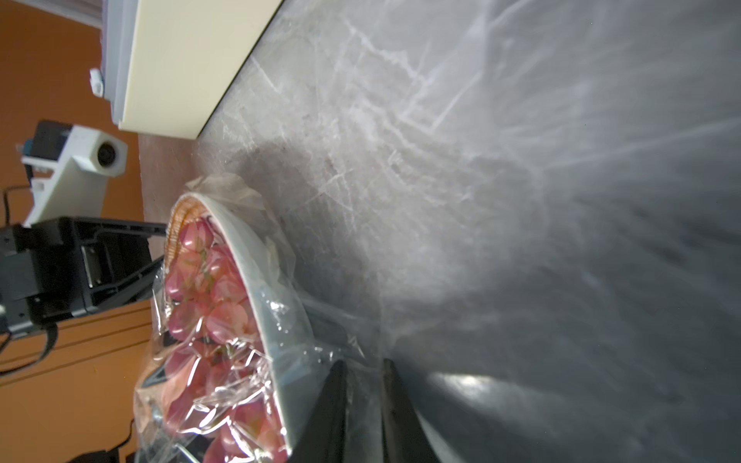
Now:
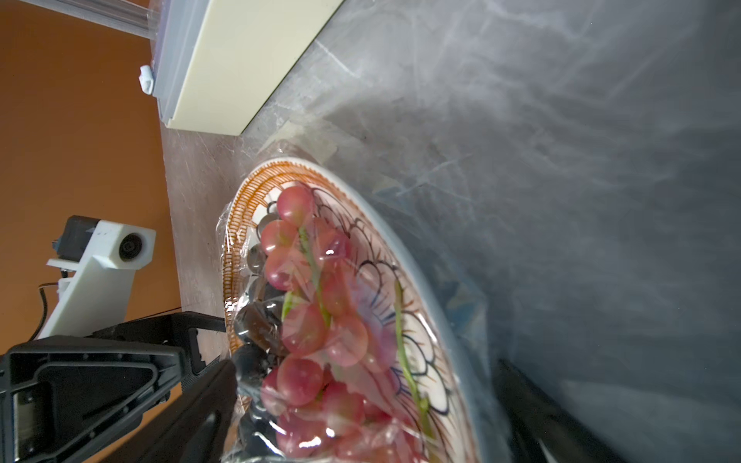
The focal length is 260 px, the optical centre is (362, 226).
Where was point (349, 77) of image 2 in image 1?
[273, 92]
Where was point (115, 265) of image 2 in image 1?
moved
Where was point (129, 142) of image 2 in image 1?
hidden
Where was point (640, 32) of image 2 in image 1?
[451, 74]
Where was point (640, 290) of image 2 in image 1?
[454, 292]
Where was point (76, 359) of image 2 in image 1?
moved
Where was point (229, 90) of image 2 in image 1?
[175, 97]
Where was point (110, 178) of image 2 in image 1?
hidden
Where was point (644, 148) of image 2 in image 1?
[455, 172]
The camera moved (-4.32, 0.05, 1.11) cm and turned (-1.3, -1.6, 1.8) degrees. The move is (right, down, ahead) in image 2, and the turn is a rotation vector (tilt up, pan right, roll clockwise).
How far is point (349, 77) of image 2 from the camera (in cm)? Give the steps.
In image 1: (273, 92)
Lens distortion: small, but non-square pixels can throw off triangulation
Depth by eye ≈ 14.1 cm
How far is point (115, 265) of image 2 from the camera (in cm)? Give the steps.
In image 1: it moved, so can't triangulate
Depth by eye ≈ 18.8 cm
